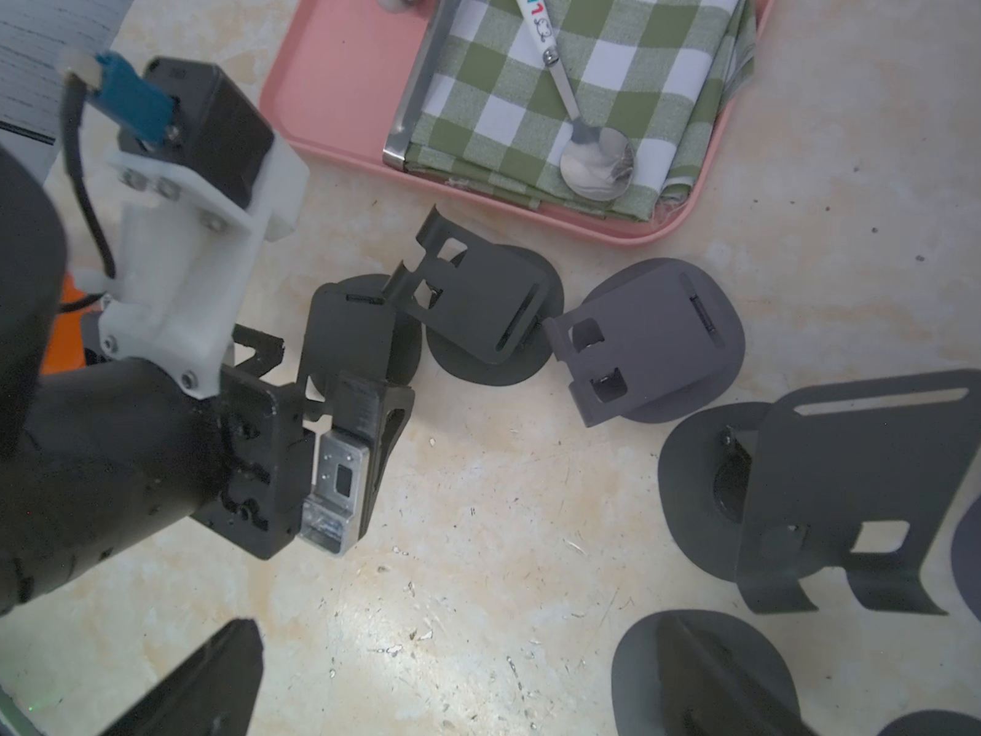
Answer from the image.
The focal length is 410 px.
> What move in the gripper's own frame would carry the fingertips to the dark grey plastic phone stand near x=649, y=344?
right by 0.096 meters, then up by 0.013 meters, then forward by 0.139 meters
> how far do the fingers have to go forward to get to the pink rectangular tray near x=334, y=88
0.302 meters
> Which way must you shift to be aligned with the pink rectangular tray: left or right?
left
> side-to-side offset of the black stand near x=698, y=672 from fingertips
right by 0.043 meters
